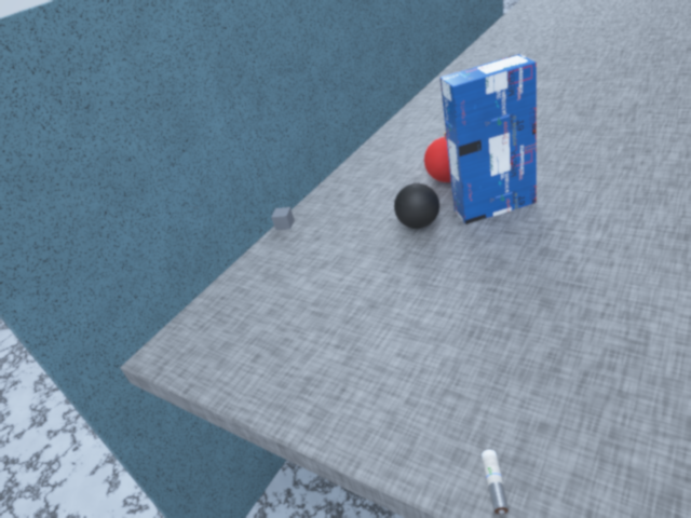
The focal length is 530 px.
Range to the cube at (283,218) in centimetres? approx. 71.8 cm
Range to the battery at (495,482) in centimetres? approx. 37.3 cm
Range to the box at (491,137) in centimetres? approx. 58.8 cm
Range to the ball at (417,205) in centimetres? approx. 62.4 cm
Range to point (364,45) in centimetres? approx. 125.7 cm
Range to point (473,71) in centimetres? approx. 56.6 cm
Quick one: depth of point (67,297) in centimetres? approx. 75.2 cm
